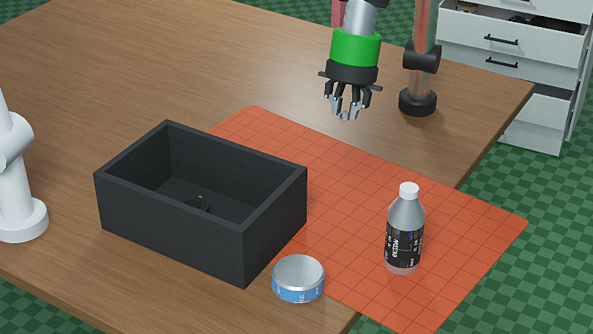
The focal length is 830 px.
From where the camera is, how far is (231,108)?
1791mm

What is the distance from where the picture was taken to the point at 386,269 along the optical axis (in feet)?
4.510

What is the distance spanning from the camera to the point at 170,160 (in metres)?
1.556

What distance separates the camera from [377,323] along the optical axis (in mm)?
2530

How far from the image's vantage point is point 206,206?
57.41 inches

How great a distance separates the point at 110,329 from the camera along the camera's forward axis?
127.6 centimetres

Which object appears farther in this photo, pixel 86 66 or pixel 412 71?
pixel 86 66

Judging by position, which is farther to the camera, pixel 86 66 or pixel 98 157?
pixel 86 66

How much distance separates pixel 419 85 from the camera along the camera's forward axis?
68.34 inches

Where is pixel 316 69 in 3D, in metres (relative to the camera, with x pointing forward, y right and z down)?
(1.932, 0.047, -0.226)

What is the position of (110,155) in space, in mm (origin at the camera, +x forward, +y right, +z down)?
(1641, -368, -22)

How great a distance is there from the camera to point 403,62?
1712 mm

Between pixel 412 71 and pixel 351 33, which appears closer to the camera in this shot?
pixel 351 33

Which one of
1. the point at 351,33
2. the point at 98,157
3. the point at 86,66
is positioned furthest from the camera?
the point at 86,66

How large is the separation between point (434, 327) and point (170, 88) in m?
0.875

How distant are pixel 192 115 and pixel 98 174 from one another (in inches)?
16.44

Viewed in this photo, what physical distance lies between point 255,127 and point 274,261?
417mm

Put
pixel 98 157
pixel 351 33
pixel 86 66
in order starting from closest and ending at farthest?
pixel 351 33 → pixel 98 157 → pixel 86 66

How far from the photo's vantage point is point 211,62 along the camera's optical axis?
1958mm

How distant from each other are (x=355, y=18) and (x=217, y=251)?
0.426 meters

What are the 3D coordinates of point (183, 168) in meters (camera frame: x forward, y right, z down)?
(1.551, -0.212, 0.002)

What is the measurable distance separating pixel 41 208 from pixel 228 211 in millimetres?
326

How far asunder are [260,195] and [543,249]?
1.626 metres
